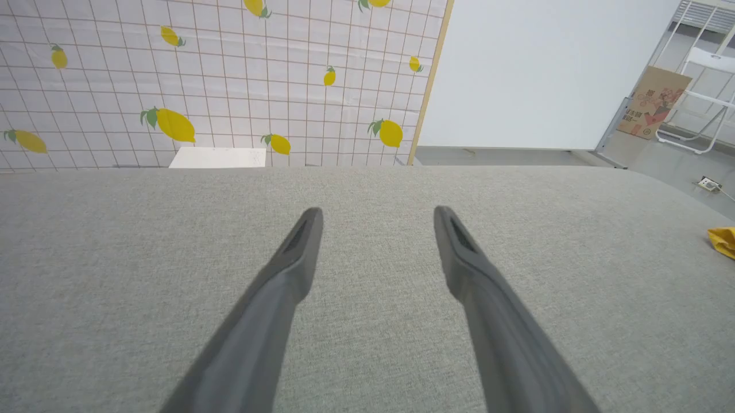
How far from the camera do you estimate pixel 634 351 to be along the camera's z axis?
18.7 cm

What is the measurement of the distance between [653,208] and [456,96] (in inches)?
31.39

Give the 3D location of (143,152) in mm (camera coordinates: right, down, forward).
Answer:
(-596, -119, 732)

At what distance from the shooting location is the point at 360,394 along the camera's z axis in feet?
0.48

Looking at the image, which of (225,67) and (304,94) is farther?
(304,94)

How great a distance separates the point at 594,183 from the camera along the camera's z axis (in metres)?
0.43

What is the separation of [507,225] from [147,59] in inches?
31.27

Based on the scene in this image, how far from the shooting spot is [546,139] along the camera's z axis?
1335 mm

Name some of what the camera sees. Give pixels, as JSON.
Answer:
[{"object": "garment", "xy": [724, 240]}]

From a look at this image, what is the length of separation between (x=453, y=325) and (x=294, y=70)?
70.9 cm

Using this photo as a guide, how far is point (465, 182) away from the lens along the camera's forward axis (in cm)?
36.2

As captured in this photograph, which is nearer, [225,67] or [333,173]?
[333,173]

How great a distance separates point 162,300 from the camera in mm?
174

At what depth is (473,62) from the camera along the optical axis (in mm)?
1009

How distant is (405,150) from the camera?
0.94 metres

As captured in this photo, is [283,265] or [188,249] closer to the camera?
[283,265]

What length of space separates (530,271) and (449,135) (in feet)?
3.31

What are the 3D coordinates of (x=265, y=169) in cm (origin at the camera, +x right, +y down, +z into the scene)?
(-12.1, -3.3, 33.2)
